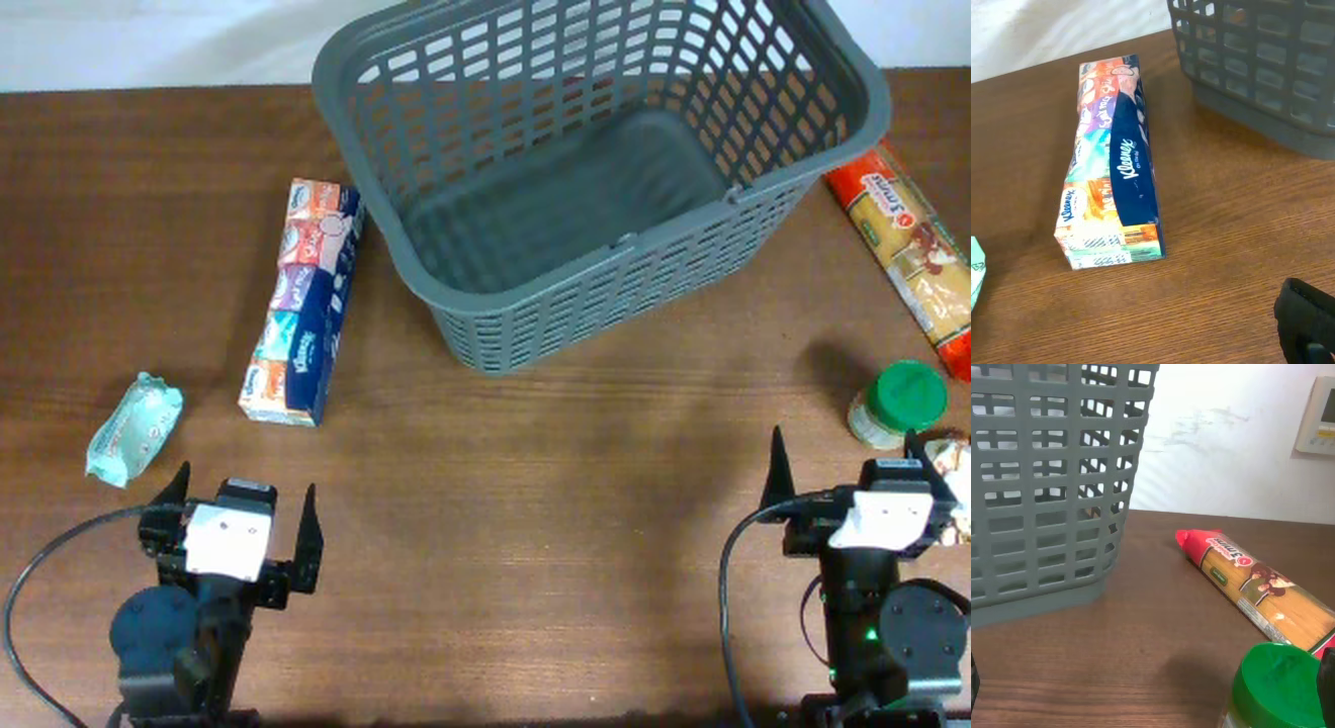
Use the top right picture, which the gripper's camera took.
Along the gripper's pointing direction, the Kleenex tissue box near 1112,166 lies ahead of the fingertips by 0.17 m.
